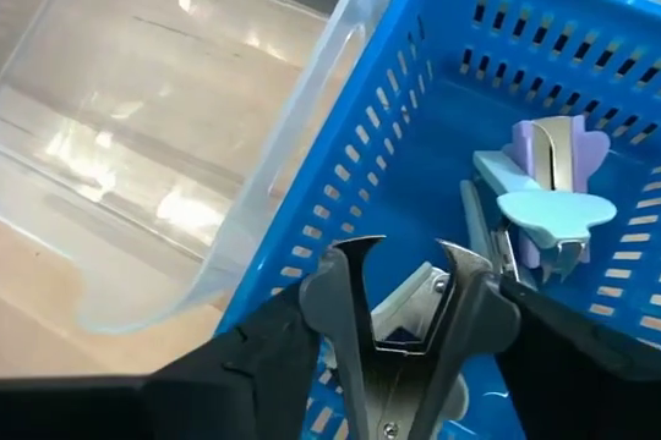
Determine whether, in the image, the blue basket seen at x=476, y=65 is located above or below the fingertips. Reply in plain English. In the image, the blue basket seen at x=476, y=65 is above the fingertips.
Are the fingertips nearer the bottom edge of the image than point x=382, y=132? Yes.
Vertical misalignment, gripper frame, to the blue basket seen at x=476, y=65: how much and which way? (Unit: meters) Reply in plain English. Measured in the wrist cam image, the blue basket's vertical distance from the end effector's aim line is 0.058 metres up.
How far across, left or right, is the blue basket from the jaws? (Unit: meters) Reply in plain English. To be in line with the blue basket, the fingertips should slide 0.030 metres to the right.
